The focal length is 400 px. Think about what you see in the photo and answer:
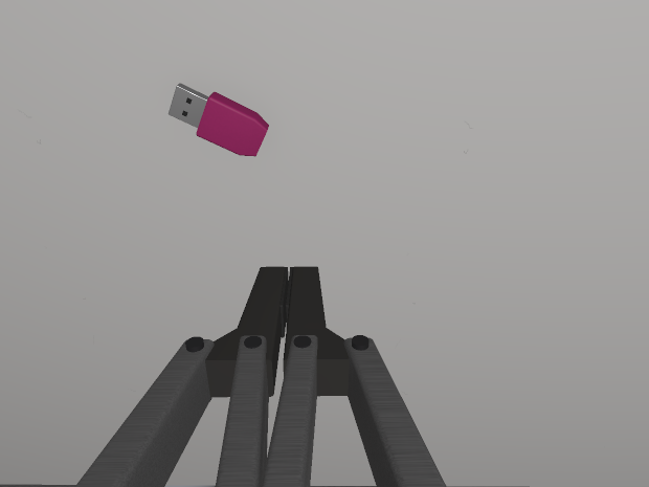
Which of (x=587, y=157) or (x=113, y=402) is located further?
(x=113, y=402)

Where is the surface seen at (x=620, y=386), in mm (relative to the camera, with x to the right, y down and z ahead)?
(194, 94, 263)

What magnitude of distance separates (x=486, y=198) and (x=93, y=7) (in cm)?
17.2

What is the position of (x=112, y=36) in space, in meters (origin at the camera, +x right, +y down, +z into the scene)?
(-0.076, -0.074, 0.142)

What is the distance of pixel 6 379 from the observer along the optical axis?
0.25 meters

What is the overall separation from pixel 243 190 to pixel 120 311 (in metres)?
0.11

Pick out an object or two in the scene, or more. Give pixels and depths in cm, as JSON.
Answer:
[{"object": "USB stick", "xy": [220, 120], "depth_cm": 15.1}]

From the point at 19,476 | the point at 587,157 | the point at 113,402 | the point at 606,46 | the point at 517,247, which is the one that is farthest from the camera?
the point at 19,476

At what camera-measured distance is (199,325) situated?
225mm

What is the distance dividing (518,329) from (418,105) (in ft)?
0.49

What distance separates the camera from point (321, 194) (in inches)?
7.07

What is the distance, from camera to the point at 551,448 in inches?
12.05

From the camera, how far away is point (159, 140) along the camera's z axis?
6.46 inches

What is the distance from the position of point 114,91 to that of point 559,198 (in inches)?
7.67

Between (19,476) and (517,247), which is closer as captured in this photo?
(517,247)

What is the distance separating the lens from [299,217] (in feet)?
0.61

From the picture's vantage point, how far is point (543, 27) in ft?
0.47

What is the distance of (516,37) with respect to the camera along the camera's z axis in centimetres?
14.5
